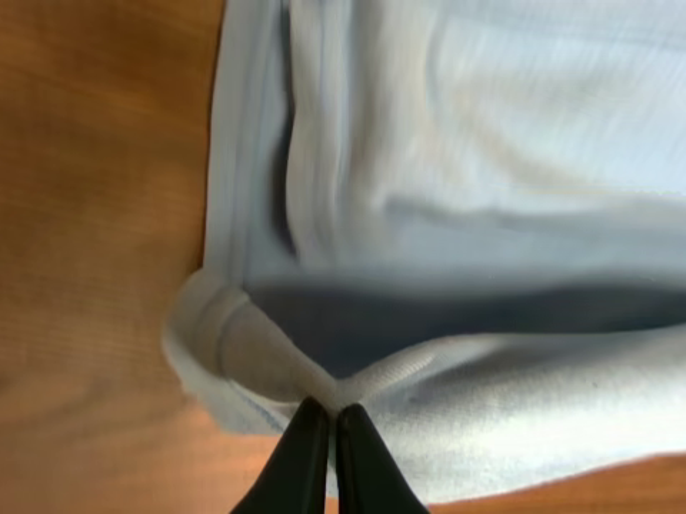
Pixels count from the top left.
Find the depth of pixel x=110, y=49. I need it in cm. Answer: 12.7 cm
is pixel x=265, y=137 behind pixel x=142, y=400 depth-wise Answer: no
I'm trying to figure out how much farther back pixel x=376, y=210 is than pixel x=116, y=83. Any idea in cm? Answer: 2.2 cm
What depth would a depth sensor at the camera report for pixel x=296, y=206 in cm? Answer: 14.9 cm
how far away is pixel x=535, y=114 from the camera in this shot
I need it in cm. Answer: 15.4 cm
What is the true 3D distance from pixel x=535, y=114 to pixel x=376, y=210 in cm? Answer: 6.1 cm
